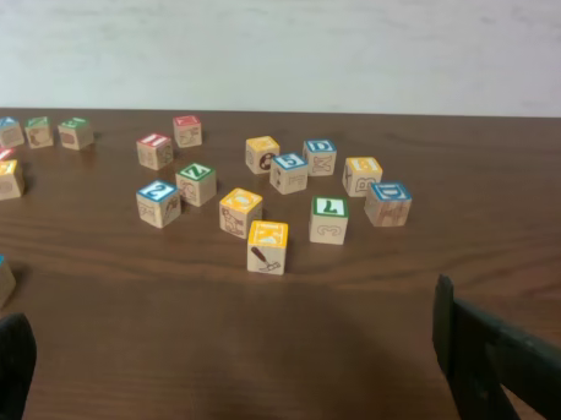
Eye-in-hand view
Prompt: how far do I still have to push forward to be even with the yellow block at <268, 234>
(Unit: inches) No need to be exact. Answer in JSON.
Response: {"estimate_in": 8}

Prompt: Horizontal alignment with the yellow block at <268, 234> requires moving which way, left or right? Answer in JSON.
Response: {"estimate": "right"}

